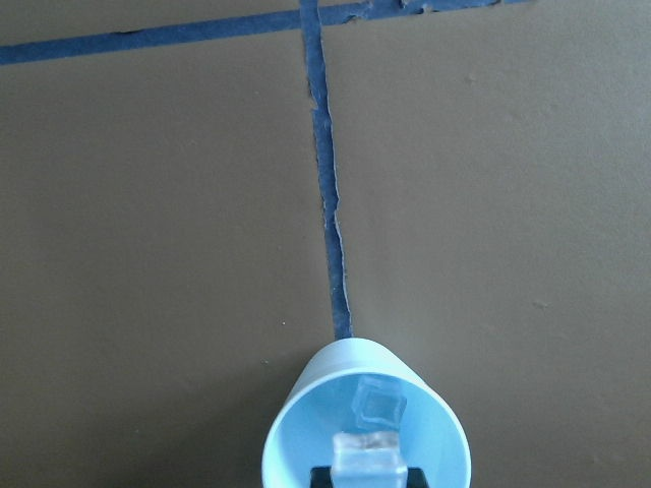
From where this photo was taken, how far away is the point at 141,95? About 248 mm
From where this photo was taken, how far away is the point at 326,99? About 246 mm
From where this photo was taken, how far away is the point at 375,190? About 249 mm
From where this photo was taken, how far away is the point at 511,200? About 249 mm
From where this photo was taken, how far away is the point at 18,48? About 247 mm
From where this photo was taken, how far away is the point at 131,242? About 253 mm
